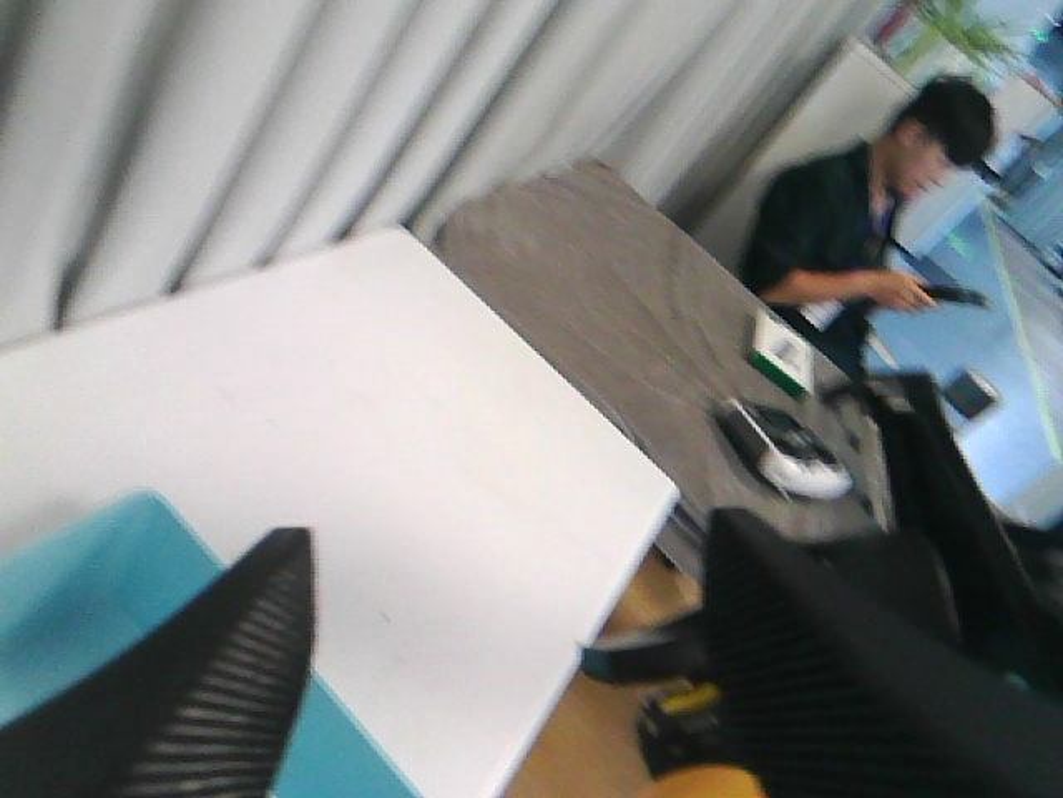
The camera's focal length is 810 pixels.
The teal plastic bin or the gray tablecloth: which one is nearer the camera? The teal plastic bin.
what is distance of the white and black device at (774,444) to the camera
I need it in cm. 114.2 centimetres.
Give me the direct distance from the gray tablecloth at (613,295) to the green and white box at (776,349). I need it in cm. 37.2 centimetres.
